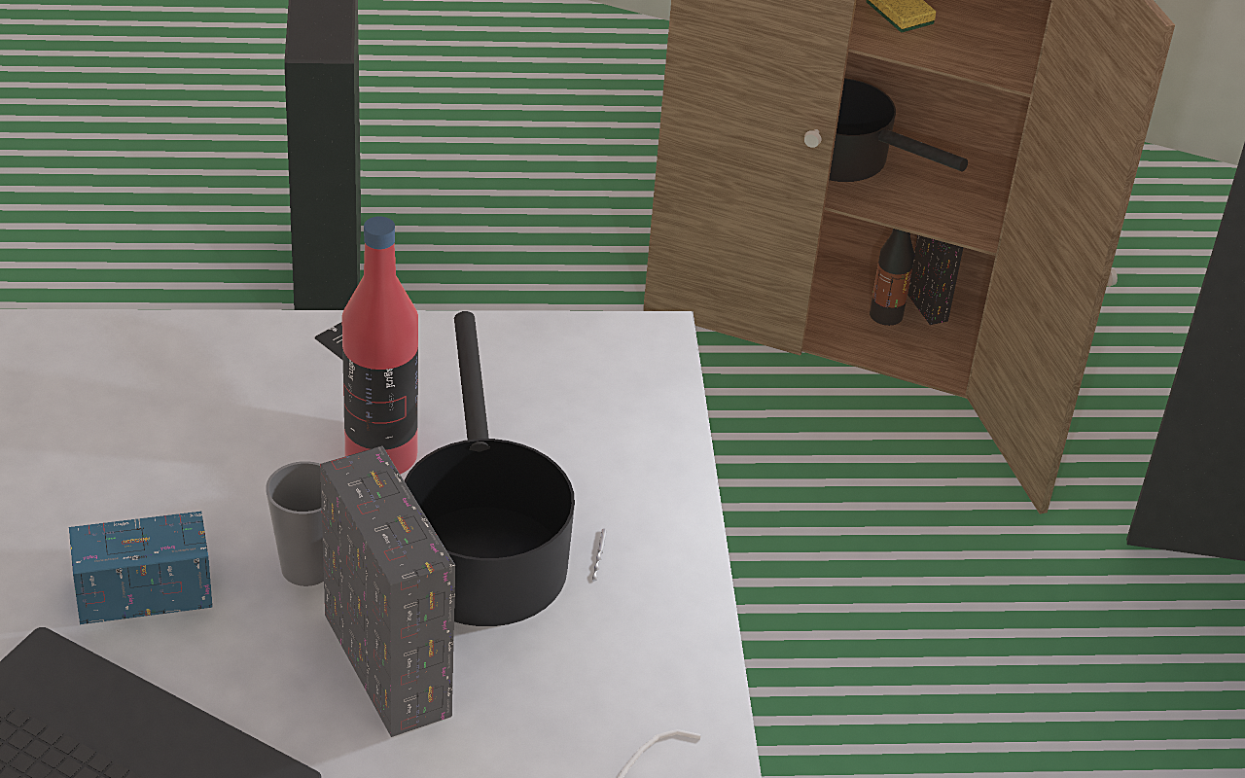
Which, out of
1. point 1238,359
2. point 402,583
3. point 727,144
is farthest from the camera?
point 727,144

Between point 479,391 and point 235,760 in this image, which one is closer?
point 235,760

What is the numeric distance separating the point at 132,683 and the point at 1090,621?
1836 mm

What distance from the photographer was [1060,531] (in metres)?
3.69

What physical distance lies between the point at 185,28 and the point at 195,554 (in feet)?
8.61

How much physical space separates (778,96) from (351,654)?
1.72m

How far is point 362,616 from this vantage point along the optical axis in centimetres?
210.7

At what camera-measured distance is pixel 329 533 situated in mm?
2137

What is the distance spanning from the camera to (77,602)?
7.171 ft

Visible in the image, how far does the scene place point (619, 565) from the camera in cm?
231.3

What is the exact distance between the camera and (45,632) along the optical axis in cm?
218.1

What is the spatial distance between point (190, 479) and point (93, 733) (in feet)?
1.15

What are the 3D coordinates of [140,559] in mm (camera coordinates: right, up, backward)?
(-457, -162, -2178)

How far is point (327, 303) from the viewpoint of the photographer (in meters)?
3.85

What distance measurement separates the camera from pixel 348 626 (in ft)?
7.09

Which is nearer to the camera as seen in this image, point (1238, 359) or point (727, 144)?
point (1238, 359)

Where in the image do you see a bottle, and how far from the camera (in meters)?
[380,355], 2.273 meters

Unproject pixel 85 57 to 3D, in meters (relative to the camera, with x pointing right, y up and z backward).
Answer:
(-1.056, 0.651, -4.513)
